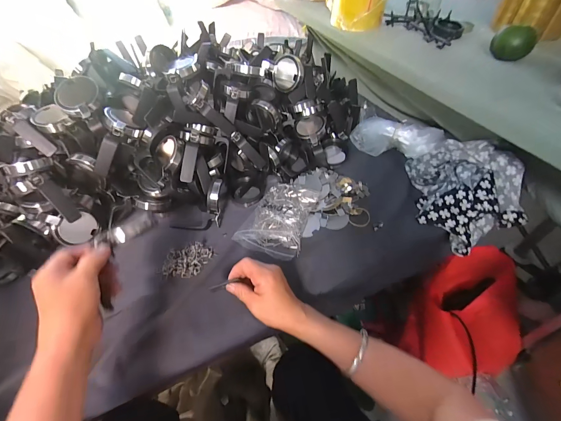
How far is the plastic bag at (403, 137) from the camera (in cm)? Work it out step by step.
Edge pixels: (352, 131), (439, 144)
Real size ≈ 20.1 cm
Apparent size = √((439 - 352)² + (144 - 131)²) = 88 px
Focal length ≈ 280 px
Distance from the camera = focal length · real size / apparent size = 280 · 20.1 / 88 = 64.0 cm
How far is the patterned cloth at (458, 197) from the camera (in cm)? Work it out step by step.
Edge pixels: (405, 170), (524, 170)
Real size ≈ 22.9 cm
Apparent size = 524 - 405 = 119 px
Distance from the camera = focal length · real size / apparent size = 280 · 22.9 / 119 = 53.9 cm
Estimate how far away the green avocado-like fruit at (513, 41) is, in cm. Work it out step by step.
Edge pixels: (490, 42), (537, 42)
Real size ≈ 9.3 cm
Apparent size = 537 - 490 = 47 px
Distance from the camera = focal length · real size / apparent size = 280 · 9.3 / 47 = 55.4 cm
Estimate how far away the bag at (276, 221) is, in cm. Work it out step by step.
Edge pixels: (298, 184), (269, 255)
Real size ≈ 14.4 cm
Apparent size = √((298 - 269)² + (255 - 184)²) = 77 px
Distance from the camera = focal length · real size / apparent size = 280 · 14.4 / 77 = 52.4 cm
